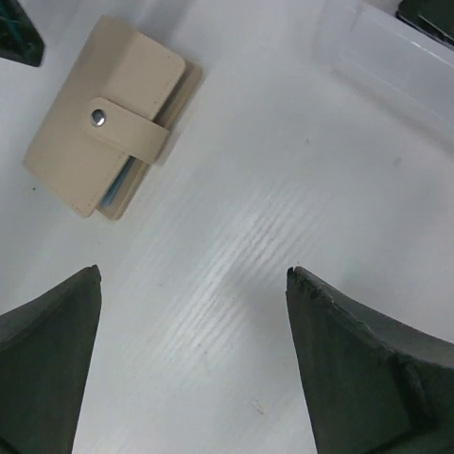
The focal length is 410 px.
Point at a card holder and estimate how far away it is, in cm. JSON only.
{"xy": [130, 85], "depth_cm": 22.5}
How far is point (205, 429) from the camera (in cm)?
21.4
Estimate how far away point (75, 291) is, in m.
0.119
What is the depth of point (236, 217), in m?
0.219
